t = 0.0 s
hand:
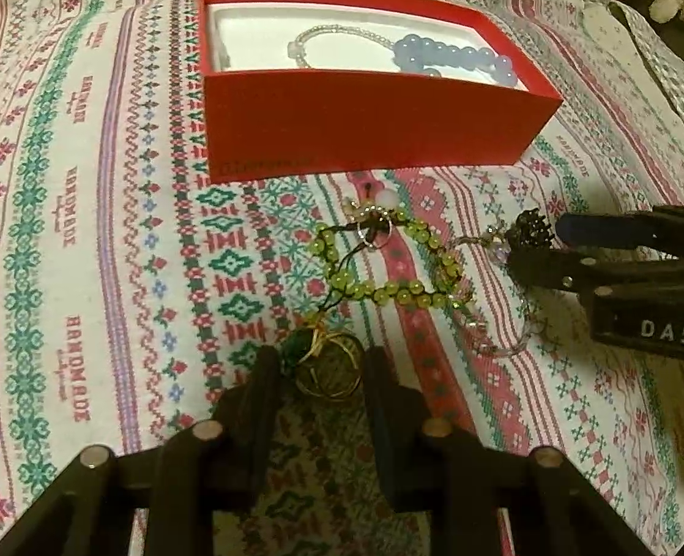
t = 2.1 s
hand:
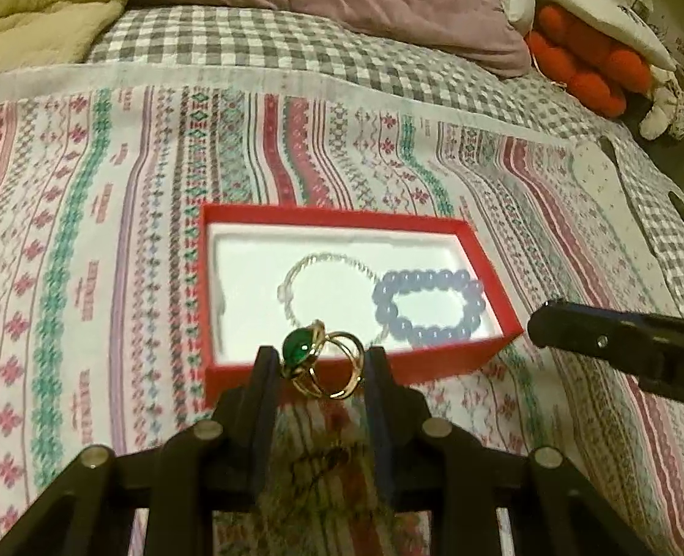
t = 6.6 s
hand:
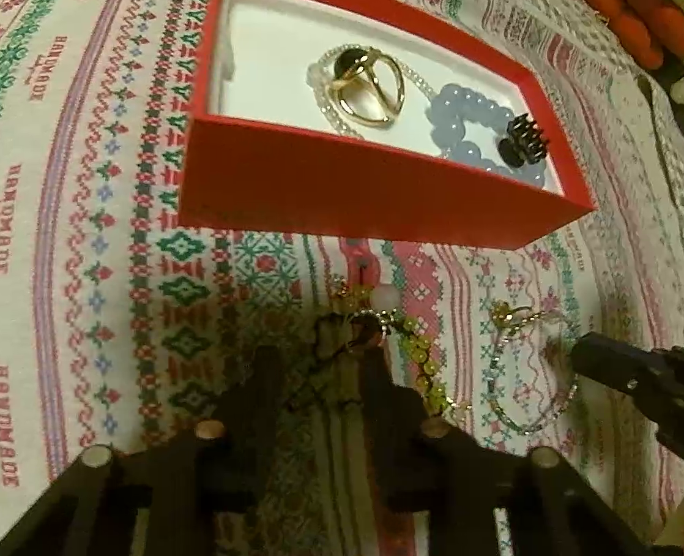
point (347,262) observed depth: 5.7 inches
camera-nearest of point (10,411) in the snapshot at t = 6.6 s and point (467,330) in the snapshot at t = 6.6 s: point (10,411) in the snapshot at t = 6.6 s
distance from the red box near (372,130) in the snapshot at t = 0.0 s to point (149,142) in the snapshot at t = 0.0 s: 4.0 inches
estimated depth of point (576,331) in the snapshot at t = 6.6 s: 8.0 inches
